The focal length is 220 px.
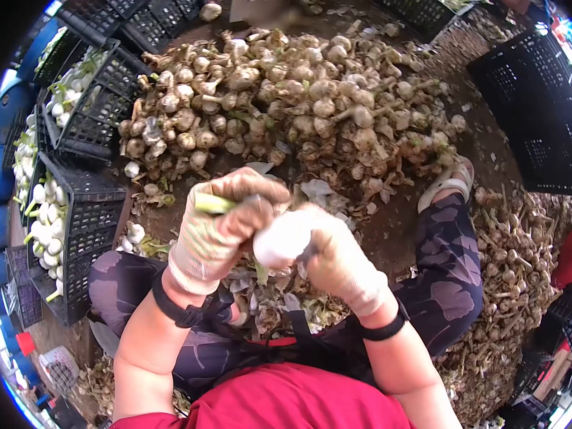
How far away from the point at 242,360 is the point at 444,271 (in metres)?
0.355

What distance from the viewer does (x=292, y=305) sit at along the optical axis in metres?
0.515

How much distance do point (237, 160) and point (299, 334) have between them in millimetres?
460

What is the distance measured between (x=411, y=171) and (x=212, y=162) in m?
0.556

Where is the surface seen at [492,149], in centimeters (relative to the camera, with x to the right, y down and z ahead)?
(74.2, -25.6, 51.0)

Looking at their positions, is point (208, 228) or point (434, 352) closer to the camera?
point (208, 228)

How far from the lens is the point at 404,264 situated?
56.0 cm

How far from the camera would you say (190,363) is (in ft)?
0.873

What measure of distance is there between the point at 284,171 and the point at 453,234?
42.8cm

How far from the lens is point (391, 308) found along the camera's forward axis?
0.211 m

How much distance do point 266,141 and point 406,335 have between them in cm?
47.7

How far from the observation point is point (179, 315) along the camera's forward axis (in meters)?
0.195

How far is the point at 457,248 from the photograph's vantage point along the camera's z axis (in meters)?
0.316

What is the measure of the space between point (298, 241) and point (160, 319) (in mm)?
168

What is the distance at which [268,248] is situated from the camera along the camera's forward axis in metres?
0.160

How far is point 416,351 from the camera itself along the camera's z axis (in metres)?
0.198

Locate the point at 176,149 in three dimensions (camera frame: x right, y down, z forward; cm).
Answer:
(-28.9, -17.2, 51.2)

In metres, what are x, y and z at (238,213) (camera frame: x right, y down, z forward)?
(-0.036, -0.001, 0.163)

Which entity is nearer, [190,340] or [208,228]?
[208,228]

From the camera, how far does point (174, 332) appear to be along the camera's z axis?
0.200 m
